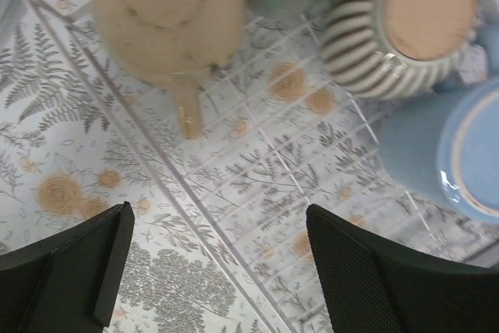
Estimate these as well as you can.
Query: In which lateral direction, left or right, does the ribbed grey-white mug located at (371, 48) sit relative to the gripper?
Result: Right.
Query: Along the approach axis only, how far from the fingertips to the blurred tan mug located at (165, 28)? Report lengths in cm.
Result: ~9 cm.
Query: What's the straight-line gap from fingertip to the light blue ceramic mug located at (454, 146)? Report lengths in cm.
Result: ~16 cm.
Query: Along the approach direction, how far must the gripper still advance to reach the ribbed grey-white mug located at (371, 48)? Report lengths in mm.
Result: ~103 mm.
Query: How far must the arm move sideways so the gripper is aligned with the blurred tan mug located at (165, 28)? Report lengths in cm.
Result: Left by 3 cm.
